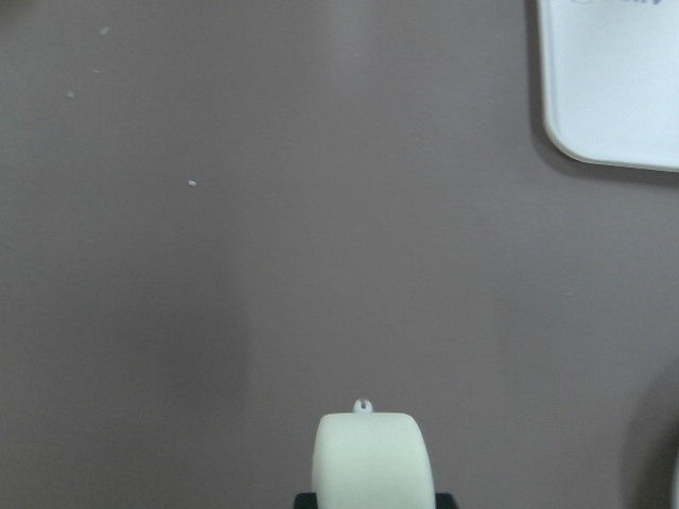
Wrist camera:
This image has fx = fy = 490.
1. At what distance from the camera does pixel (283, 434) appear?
Roughly 0.290 metres
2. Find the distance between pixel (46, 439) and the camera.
Roughly 0.279 metres
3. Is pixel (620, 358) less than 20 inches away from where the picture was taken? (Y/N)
Y
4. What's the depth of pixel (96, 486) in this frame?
Roughly 0.274 metres
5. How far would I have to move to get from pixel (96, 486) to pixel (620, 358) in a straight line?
Roughly 0.327 metres
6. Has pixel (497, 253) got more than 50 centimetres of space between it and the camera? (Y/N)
N
